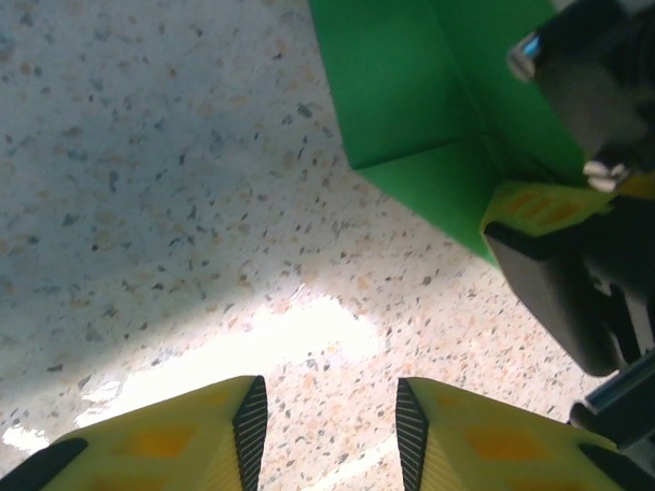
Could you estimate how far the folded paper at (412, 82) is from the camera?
About 5.2 inches.
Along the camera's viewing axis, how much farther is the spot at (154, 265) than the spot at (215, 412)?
About 1.5 inches.
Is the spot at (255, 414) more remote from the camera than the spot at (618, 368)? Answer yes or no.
No.
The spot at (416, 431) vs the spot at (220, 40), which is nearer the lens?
The spot at (416, 431).
